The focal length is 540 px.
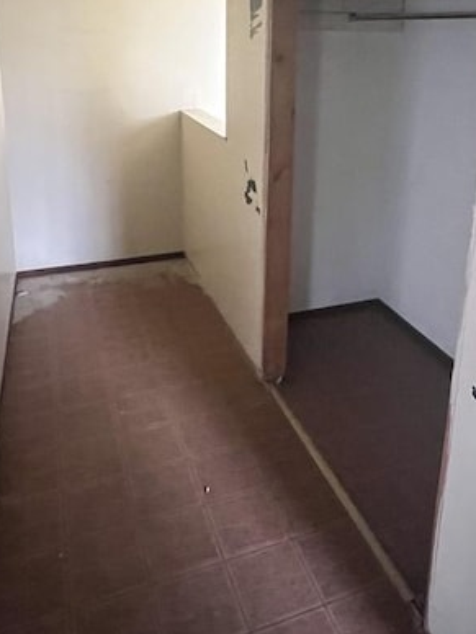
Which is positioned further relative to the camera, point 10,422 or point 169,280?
point 169,280

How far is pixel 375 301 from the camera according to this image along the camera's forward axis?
317 cm

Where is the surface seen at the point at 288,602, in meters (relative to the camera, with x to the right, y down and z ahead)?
(0.15, 0.74, 1.77)

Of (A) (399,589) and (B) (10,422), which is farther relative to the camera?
(B) (10,422)

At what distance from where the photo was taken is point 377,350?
112 inches

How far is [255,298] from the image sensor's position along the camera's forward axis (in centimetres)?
248

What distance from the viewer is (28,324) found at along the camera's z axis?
3.01 meters

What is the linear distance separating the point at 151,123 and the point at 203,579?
2441 millimetres

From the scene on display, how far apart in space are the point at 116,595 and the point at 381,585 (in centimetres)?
75

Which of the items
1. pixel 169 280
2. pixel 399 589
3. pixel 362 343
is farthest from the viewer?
pixel 169 280

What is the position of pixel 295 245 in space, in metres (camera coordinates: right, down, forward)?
(0.31, -0.41, 2.89)

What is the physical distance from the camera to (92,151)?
3.21 meters

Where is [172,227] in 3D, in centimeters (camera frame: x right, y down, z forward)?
(-44, -64, 362)

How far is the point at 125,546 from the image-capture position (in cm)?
191

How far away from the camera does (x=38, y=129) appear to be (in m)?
3.05

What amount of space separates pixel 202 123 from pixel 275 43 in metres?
1.09

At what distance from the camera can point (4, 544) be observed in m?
1.92

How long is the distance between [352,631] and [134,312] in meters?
1.86

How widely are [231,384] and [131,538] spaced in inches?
31.7

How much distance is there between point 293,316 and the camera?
3.08 metres

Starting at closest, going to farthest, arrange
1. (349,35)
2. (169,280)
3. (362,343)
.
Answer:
(349,35) < (362,343) < (169,280)

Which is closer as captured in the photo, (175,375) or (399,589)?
(399,589)

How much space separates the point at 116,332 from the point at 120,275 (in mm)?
680
